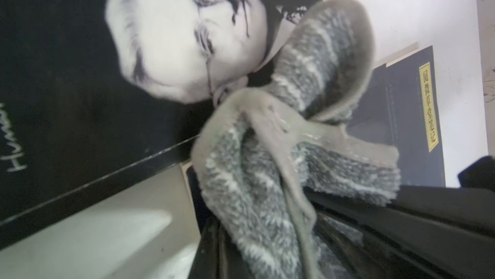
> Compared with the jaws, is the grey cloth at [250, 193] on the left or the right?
right
